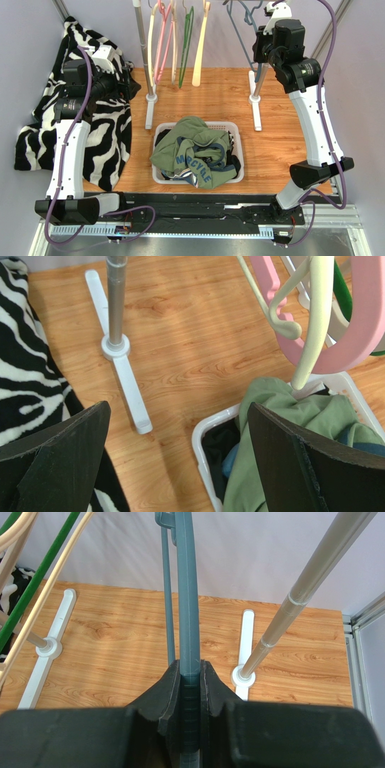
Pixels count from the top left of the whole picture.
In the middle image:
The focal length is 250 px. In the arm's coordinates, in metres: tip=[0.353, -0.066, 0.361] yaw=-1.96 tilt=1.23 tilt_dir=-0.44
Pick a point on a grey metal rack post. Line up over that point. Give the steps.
Grey metal rack post: at (115, 290)
Going straight down, the gripper lands at: (151, 449)
Gap right in the picture ≈ -0.068 m
Gap up in the picture ≈ 0.185 m
Picture right, in the arm's axes = (cos(yaw), sin(yaw)) = (cos(-1.96), sin(-1.96)) = (-0.379, -0.925)
Picture up, in the arm's axes = (-sin(yaw), cos(yaw)) = (0.925, -0.379)
Move = gap right × picture right + gap up × picture up = -0.068 × (-0.379, -0.925) + 0.185 × (0.925, -0.379) = (0.197, -0.007) m
New position = tip + move = (0.353, -0.066) + (0.197, -0.007) = (0.550, -0.073) m
Distance to move = √(0.197² + (-0.007)²) = 0.197 m
Lined up already (within 0.02 m)? 0.197 ≥ 0.02, so no
